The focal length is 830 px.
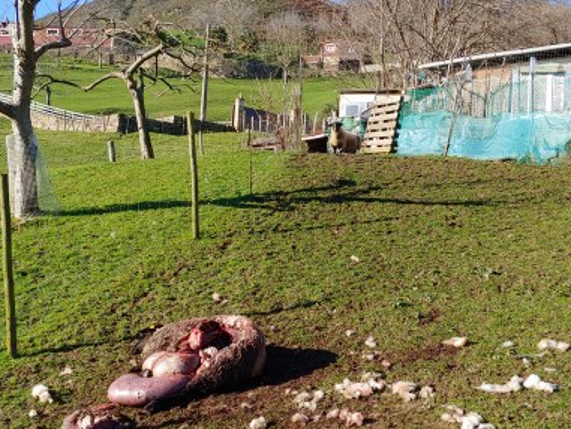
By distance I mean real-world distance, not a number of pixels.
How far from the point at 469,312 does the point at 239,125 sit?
104ft

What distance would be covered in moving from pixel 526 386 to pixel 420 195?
8.39 m

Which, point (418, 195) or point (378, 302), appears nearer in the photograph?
point (378, 302)

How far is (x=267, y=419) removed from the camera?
6502 millimetres

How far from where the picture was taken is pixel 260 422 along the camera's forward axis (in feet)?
20.8

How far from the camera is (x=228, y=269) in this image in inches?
436

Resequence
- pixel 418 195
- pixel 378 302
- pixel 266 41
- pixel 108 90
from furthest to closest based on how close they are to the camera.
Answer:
pixel 108 90, pixel 266 41, pixel 418 195, pixel 378 302

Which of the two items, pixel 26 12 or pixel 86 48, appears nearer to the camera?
pixel 26 12

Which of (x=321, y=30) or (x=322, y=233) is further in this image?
(x=321, y=30)

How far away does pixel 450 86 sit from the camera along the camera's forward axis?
23799 mm

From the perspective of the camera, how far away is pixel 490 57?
89.0 ft

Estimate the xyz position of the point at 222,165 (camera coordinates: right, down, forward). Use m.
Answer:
(-1.31, -1.02, 17.41)

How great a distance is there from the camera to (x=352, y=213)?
45.0ft

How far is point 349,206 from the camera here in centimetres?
1412

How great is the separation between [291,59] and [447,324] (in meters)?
33.1

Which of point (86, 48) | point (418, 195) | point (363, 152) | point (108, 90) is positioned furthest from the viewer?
point (108, 90)

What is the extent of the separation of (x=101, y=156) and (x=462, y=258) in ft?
59.8

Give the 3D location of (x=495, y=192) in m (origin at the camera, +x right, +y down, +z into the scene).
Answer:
(3.90, -0.40, 15.30)

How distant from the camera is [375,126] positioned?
2246 centimetres

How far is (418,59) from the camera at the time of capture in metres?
34.2

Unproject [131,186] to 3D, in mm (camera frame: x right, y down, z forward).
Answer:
(-2941, -529, 16026)

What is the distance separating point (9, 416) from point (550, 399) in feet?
14.6

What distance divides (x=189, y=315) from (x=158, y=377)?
2.42m
